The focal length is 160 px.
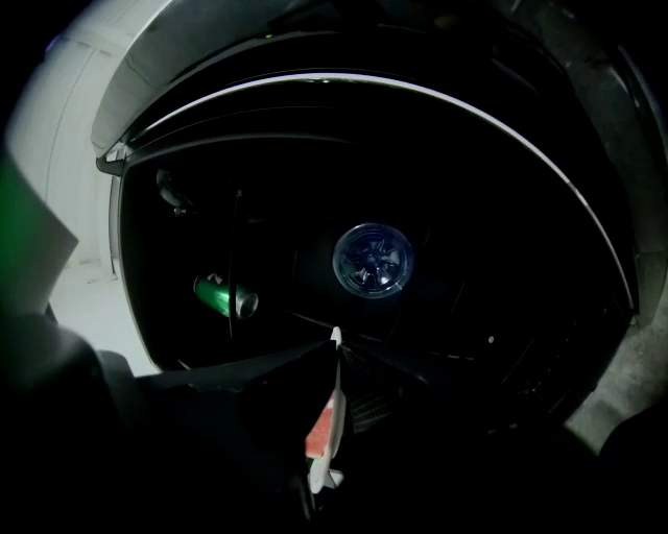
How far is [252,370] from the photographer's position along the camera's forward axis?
5.5cm

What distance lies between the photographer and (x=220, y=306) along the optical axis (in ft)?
0.753

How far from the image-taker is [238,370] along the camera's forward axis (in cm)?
5.5
